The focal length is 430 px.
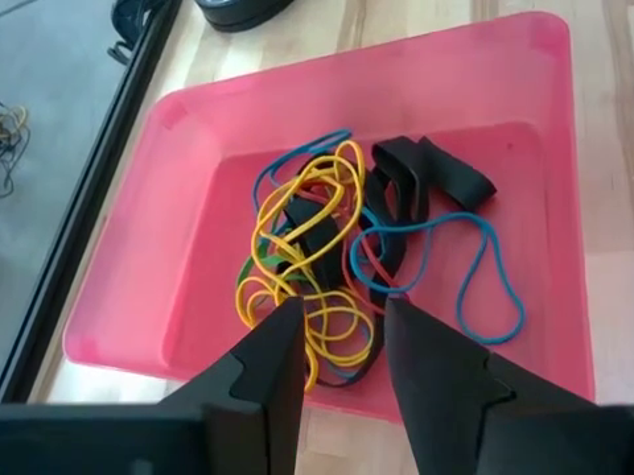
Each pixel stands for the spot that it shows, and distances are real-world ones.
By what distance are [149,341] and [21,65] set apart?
341.5cm

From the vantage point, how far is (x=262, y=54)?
1.250ft

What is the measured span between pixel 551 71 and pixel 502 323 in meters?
0.124

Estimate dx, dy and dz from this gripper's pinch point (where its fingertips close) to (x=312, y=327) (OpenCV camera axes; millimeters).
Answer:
(-10, 31, 131)

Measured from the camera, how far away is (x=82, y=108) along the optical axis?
2263 millimetres

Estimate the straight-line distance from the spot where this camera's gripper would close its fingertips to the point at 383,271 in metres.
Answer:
0.106

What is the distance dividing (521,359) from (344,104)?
0.573 feet

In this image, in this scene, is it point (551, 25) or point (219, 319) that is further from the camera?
point (219, 319)

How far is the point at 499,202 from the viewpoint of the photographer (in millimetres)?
234

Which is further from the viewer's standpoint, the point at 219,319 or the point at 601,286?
the point at 219,319

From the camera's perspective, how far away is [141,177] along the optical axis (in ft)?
0.936

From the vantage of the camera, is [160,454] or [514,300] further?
[514,300]

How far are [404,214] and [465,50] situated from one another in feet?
0.288

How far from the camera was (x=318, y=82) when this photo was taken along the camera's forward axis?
0.257 metres

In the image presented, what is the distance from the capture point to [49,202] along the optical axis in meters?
2.020

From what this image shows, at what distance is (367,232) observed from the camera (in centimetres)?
21.5

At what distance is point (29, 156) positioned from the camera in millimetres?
2285

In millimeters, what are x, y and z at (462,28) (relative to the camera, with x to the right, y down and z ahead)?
(71, -102, 210)

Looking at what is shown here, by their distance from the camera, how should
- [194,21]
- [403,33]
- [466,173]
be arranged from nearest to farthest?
[466,173] < [403,33] < [194,21]

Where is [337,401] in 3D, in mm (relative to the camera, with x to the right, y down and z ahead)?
(11, 86, 223)

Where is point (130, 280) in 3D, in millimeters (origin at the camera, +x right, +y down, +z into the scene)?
(-120, 28, 272)

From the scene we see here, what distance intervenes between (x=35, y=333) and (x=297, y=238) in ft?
0.804

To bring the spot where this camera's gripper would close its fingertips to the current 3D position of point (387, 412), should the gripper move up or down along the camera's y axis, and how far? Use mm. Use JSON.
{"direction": "down", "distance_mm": 67}

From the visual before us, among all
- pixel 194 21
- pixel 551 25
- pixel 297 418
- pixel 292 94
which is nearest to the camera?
pixel 297 418

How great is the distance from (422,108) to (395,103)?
0.053 feet

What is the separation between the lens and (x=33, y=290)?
0.343m

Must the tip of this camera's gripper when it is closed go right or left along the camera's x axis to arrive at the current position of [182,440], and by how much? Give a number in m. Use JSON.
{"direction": "left", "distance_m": 0.019}
